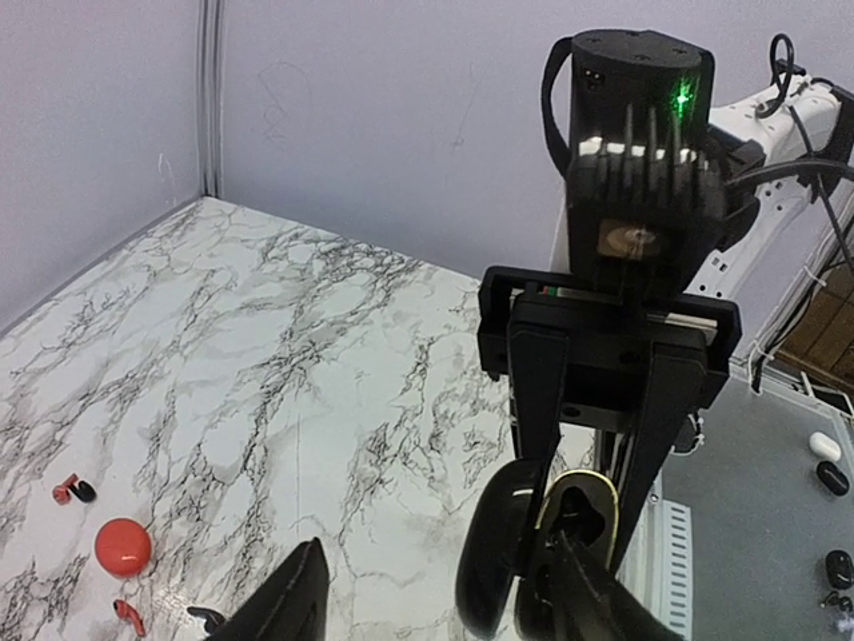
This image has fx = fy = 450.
In the wrist cam view, is the red earbud at (126, 610) up or down from where the gripper points, and by how much? Measure in centimetres. Number only. Use signs: + is down.
Answer:
+20
How far do I shift left or right to line up with the red earbud at (126, 610)? Measure in centimetres. Number only. Count right as positive.
Answer:
-23
